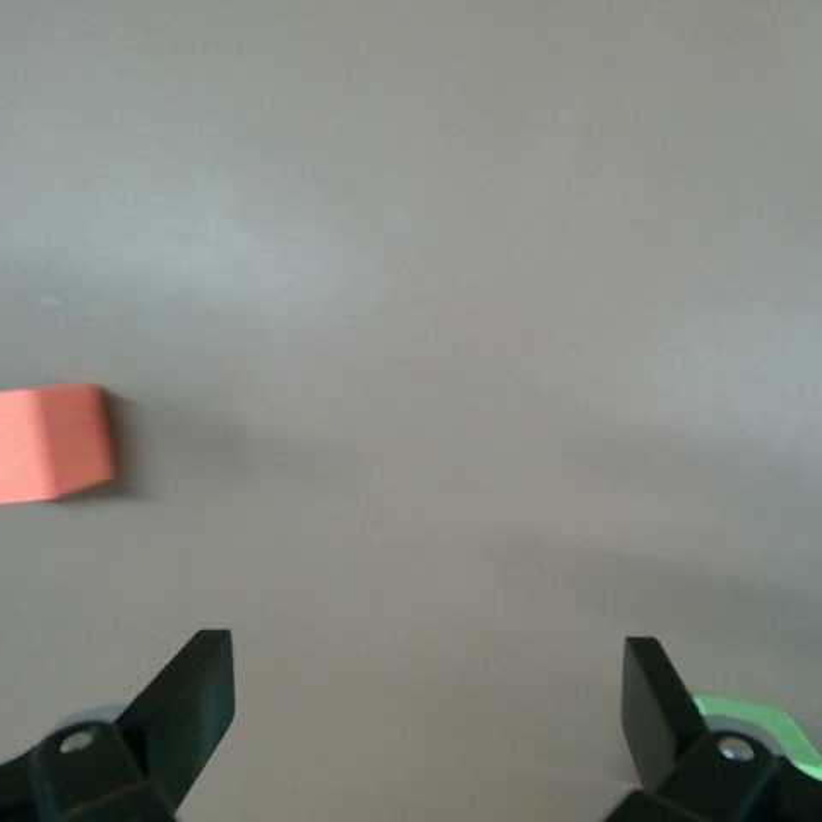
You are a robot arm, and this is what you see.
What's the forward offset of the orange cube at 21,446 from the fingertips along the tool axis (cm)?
19.7 cm or so.
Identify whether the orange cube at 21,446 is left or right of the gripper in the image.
The orange cube at 21,446? left.
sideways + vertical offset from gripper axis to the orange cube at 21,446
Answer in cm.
The gripper should go 23.5 cm left and 3.0 cm up.
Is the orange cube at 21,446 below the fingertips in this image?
No.
